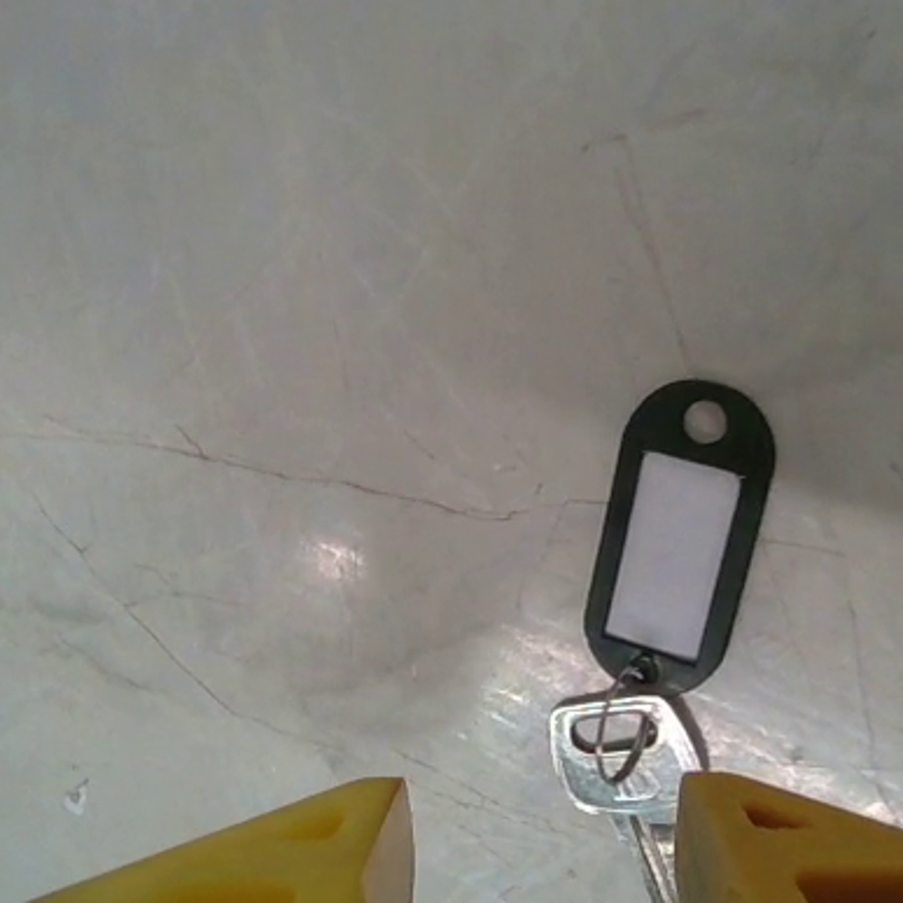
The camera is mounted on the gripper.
The correct sideways move for the gripper to line up with the black oval tag at (677,535) is to the right.
To sit at the horizontal centre of the frame, the silver key at (628,754) should move left.
